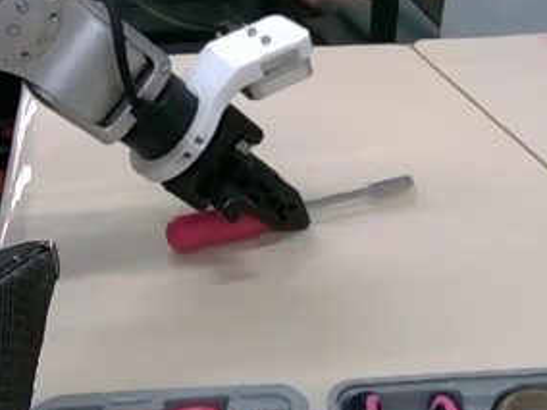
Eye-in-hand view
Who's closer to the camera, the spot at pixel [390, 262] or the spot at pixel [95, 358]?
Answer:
spot at pixel [95, 358]
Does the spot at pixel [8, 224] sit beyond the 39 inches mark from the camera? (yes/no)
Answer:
No.
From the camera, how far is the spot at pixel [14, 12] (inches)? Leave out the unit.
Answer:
13.5
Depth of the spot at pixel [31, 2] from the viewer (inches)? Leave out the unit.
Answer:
13.6
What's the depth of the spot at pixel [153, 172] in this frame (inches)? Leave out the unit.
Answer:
16.3
